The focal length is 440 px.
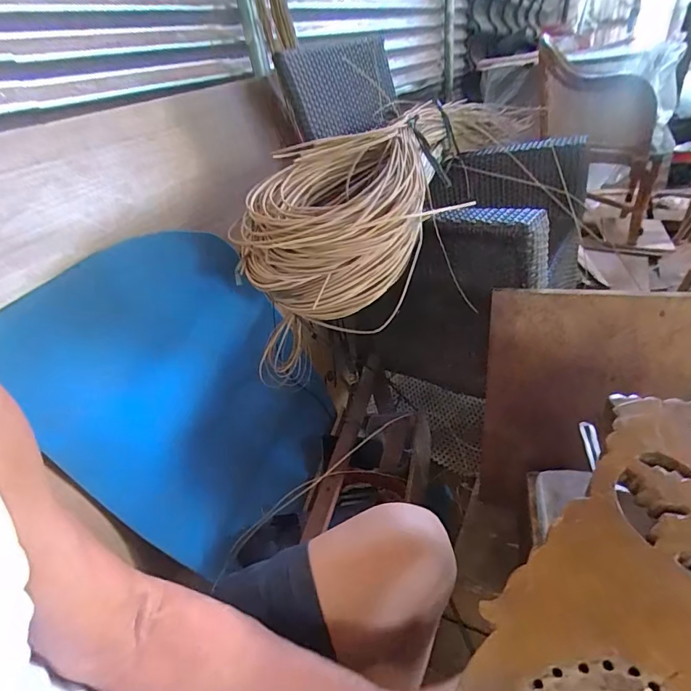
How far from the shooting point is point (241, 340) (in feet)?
3.038

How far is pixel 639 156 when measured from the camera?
1.562m

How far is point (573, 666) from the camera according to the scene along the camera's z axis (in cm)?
29.6

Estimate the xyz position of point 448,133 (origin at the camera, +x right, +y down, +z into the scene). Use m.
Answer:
(0.239, -0.490, 1.018)

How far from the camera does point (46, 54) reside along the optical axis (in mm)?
567

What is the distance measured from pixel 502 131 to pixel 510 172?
1.118 ft

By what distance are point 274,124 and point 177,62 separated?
23.4 cm

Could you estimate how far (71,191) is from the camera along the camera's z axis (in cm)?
71.8

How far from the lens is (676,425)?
15.57 inches

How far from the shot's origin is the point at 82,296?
75.7cm

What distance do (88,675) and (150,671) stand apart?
4.3 cm

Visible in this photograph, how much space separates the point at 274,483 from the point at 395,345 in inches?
16.94

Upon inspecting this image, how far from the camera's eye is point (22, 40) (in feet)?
1.756

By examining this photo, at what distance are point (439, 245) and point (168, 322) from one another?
0.535 metres

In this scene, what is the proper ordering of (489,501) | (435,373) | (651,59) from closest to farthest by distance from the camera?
(489,501) < (435,373) < (651,59)

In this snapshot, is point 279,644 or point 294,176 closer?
point 279,644

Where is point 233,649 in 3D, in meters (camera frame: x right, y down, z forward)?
(-0.089, 0.242, 0.350)

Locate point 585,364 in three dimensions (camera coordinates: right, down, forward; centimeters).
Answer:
(42.4, 3.3, 77.9)

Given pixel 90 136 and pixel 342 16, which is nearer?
pixel 90 136

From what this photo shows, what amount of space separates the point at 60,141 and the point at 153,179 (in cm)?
16.4

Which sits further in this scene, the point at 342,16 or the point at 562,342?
the point at 342,16

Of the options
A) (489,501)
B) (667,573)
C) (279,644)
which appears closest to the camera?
(667,573)

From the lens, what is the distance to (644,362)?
746mm
